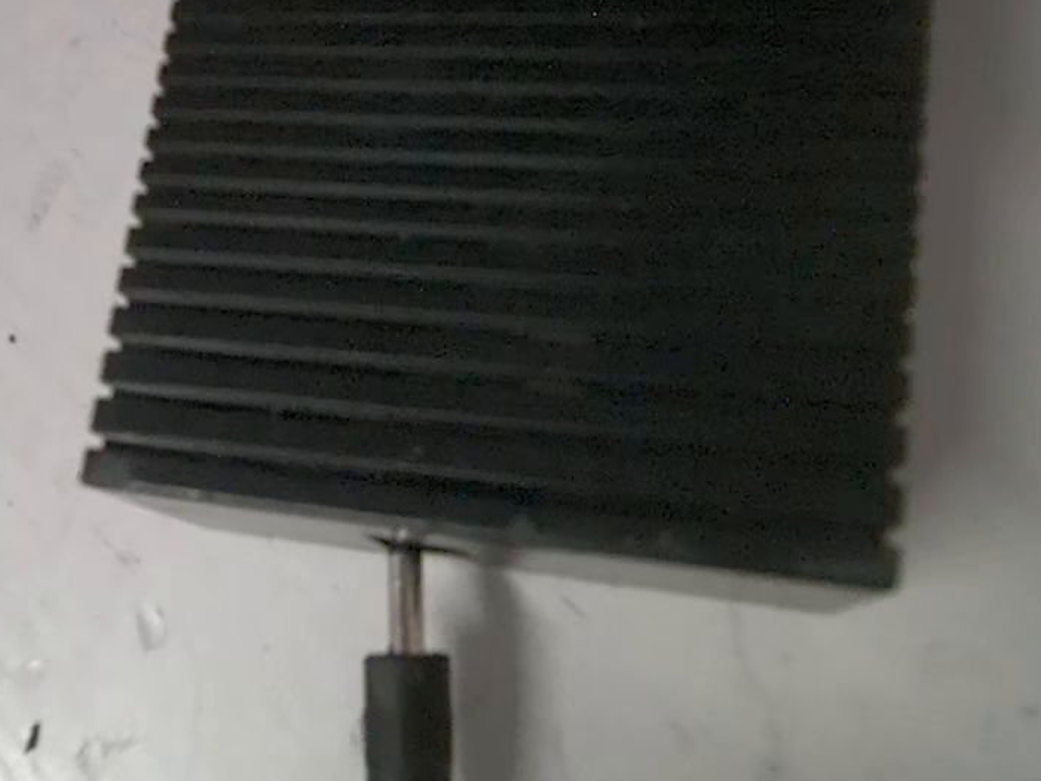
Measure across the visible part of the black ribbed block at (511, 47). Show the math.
True span ≈ 6.5 cm
Endpoints: (173, 23), (922, 78)
Span in pixels = √((922 − 173)² + (78 − 23)²) = 751 px
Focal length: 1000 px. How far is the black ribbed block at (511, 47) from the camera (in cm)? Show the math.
Depth = focal length × true span / span in pixels = 1000 × 6.5 / 751 = 8.7 cm
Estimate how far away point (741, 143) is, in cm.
8.0
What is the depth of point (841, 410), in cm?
7.5
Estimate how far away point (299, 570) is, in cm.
10.9
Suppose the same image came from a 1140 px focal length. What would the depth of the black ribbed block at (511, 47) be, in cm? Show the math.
Depth = focal length × true span / span in pixels = 1140 × 6.5 / 751 = 9.9 cm
